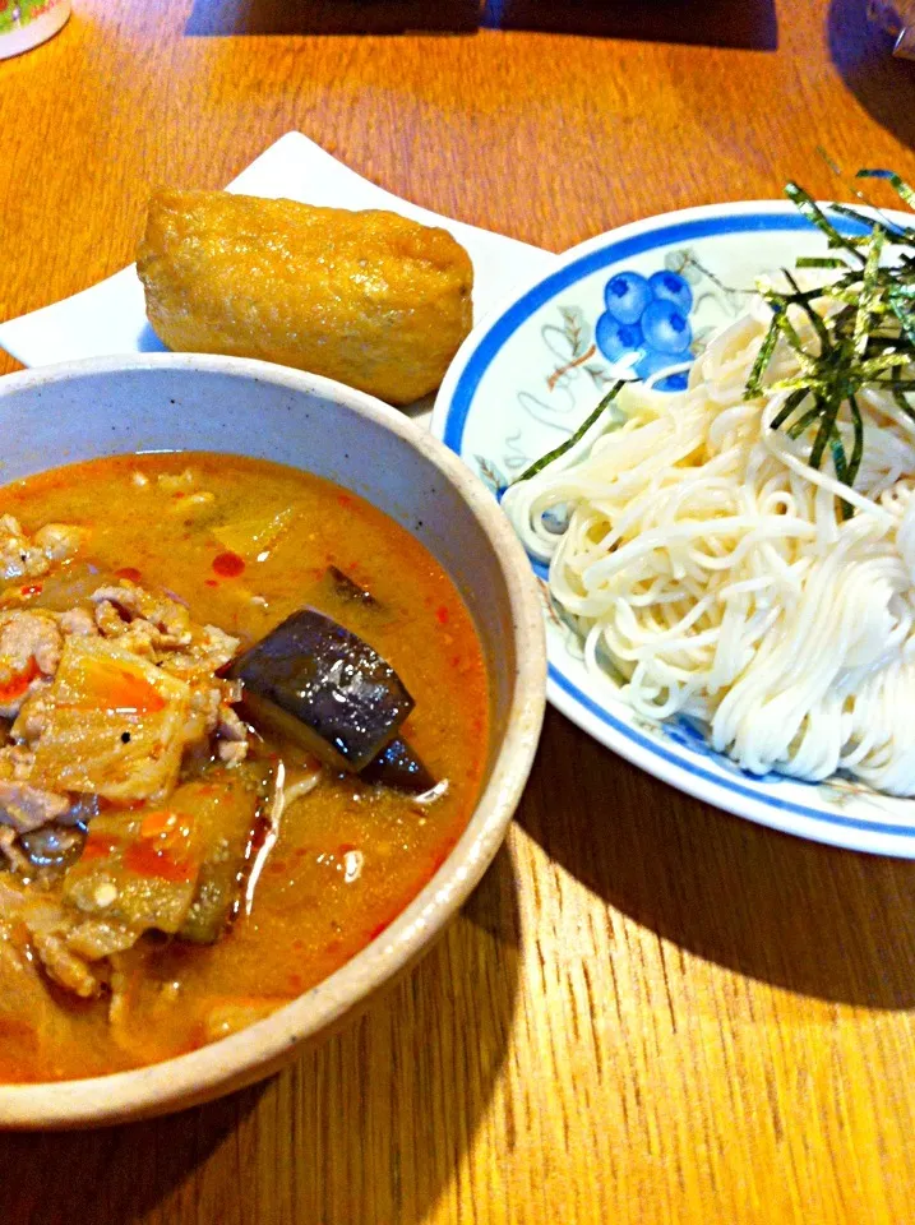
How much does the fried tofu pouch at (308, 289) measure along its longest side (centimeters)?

about 9cm

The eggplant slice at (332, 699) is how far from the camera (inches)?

about 9in

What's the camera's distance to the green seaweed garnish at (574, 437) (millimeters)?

about 334mm

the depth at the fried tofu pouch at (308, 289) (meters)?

about 0.33m

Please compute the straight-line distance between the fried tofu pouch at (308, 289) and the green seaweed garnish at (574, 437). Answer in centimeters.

about 8cm

